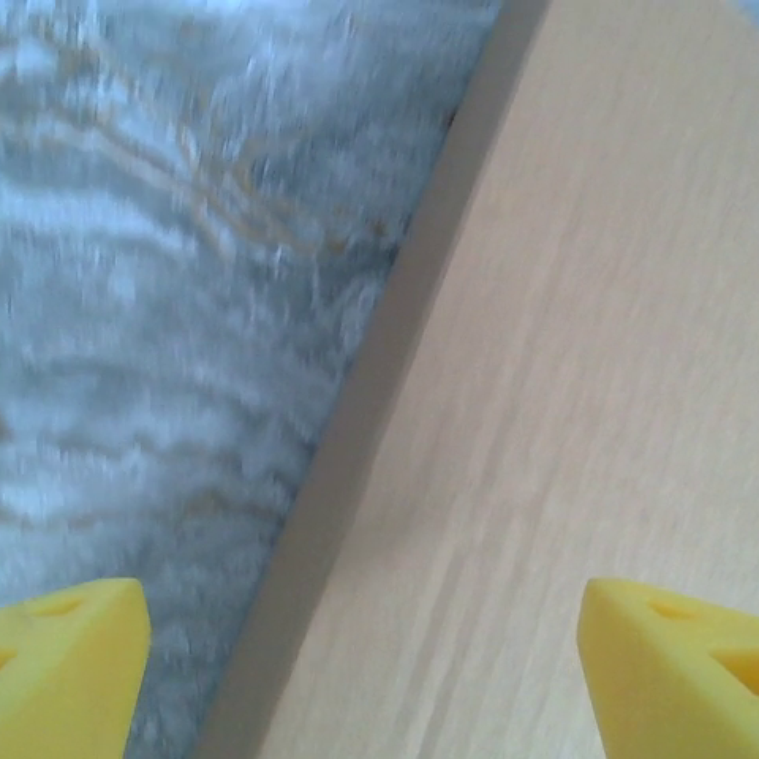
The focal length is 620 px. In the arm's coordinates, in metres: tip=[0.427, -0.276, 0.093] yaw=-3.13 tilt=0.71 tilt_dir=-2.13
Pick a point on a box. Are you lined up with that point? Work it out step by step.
Box: at (585, 396)
Going straight down, the gripper lands at: (321, 592)
Error right in the image: about 0.061 m
Error up in the image: about 0.037 m
Image right, in the arm's axes = (cos(yaw), sin(yaw)) = (cos(-3.13), sin(-3.13)) = (-1.000, -0.012)
Image up, in the arm's axes = (-sin(yaw), cos(yaw)) = (0.012, -1.000)
Move = error right * image right + error up * image up = 0.061 * (-1.000, -0.012) + 0.037 * (0.012, -1.000) = (-0.061, -0.038) m
Goal = tip + move = (0.427, -0.276) + (-0.061, -0.038) = (0.366, -0.314) m
Length of the move = sqrt((-0.061)^2 + (-0.038)^2) = 0.072 m
Lined up (within 0.02 m)? 0.072 >= 0.02, so no
